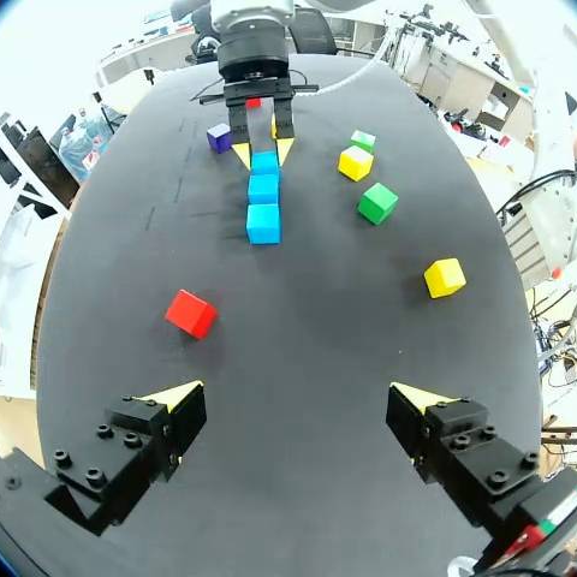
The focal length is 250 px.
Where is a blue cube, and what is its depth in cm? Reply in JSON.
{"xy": [263, 221], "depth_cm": 23.3}
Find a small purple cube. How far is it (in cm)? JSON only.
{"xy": [218, 135], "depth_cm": 28.4}
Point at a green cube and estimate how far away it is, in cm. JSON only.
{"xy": [378, 201], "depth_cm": 24.6}
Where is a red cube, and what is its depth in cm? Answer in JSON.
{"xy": [191, 313], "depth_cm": 20.2}
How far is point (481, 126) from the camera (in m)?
1.242
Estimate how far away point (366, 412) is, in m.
0.202
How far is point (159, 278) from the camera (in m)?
0.244
